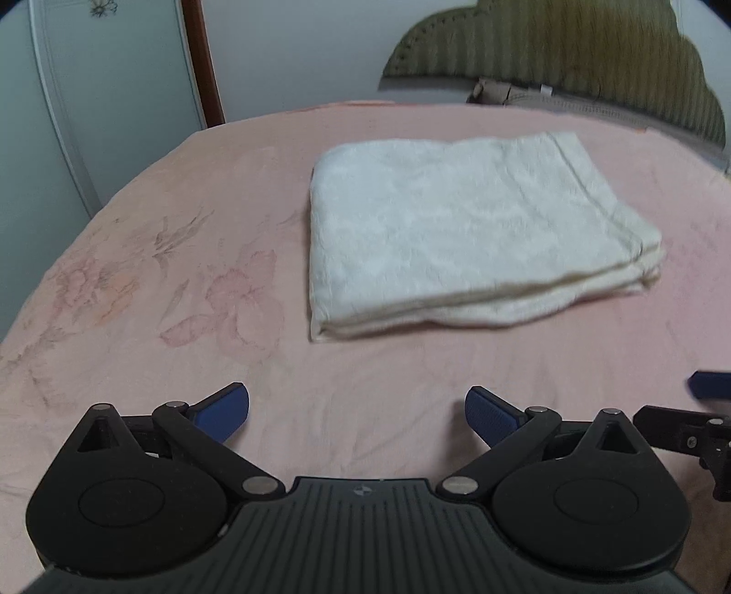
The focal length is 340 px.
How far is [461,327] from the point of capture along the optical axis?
7.58 inches

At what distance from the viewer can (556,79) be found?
1.067 metres

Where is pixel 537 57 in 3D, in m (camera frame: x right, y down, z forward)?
(0.753, -1.077, 1.015)

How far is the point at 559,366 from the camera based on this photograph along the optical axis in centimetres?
16.7

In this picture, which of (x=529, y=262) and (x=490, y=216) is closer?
(x=529, y=262)

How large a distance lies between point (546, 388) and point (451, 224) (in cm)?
13.1

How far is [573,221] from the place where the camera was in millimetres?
219

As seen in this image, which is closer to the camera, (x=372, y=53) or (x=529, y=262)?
(x=529, y=262)

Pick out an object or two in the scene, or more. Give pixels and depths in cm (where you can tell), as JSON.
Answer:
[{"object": "pillow", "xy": [526, 94], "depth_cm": 96.0}, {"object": "green padded headboard", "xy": [571, 60], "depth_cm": 97.9}, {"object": "pale wardrobe door", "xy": [92, 92]}, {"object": "white pants", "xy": [457, 229], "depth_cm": 22.8}, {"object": "pink bedspread", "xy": [183, 274], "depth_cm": 24.6}]

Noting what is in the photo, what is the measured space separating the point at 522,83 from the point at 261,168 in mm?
1287

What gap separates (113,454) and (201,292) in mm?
188

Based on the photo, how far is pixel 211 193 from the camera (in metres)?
0.342

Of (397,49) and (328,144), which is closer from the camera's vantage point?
(328,144)

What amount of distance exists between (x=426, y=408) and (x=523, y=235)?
13.5 cm

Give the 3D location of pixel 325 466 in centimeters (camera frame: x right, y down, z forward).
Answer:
(-1.7, 7.5, 14.5)

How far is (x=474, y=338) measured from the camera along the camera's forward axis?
0.611ft

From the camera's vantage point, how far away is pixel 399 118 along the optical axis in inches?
20.26

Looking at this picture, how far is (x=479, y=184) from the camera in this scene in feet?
0.890
